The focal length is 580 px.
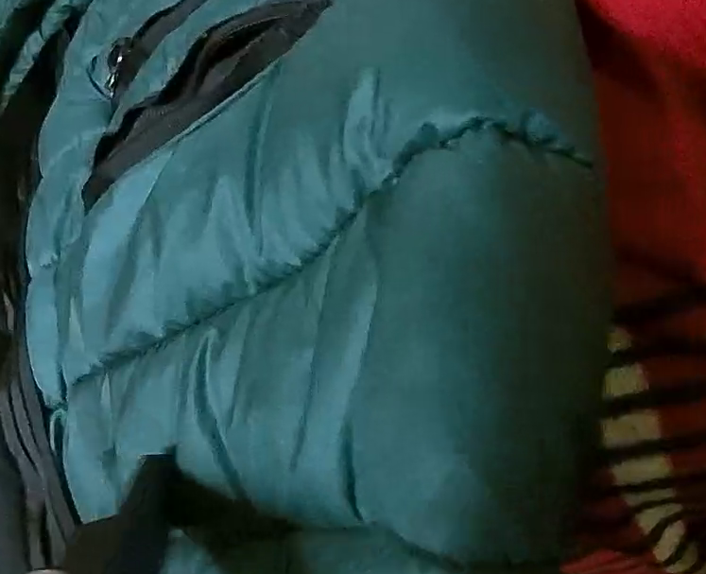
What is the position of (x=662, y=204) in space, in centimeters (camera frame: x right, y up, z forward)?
(5.5, 1.5, 9.3)

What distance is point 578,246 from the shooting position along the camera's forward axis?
0.068 metres

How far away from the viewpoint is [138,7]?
189 millimetres

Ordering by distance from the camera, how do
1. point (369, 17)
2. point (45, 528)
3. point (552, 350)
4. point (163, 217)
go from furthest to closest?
point (45, 528), point (163, 217), point (369, 17), point (552, 350)

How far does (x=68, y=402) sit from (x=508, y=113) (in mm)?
150

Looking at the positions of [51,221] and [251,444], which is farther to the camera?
[51,221]

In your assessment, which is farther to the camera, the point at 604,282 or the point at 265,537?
the point at 265,537

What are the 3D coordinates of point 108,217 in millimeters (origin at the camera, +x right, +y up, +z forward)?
(-65, 20, 147)

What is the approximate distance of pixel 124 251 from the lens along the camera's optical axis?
13.7cm

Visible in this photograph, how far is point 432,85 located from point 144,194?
8.7 cm

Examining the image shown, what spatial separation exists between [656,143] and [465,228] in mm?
51

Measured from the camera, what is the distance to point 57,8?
10.89 inches

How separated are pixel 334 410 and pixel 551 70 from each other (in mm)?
55

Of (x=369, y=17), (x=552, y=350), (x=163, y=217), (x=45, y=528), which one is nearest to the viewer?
(x=552, y=350)

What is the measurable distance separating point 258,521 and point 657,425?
0.077 metres

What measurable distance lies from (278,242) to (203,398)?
0.108 ft

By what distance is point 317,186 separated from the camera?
9.0 cm

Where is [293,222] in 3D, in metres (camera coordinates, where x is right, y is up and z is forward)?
(-0.010, 0.011, 0.095)

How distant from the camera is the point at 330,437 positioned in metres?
0.078

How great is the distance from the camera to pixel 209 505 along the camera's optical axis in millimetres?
102

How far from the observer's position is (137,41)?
6.75 inches

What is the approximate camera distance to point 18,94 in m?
0.265

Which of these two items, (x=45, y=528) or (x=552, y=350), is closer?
(x=552, y=350)
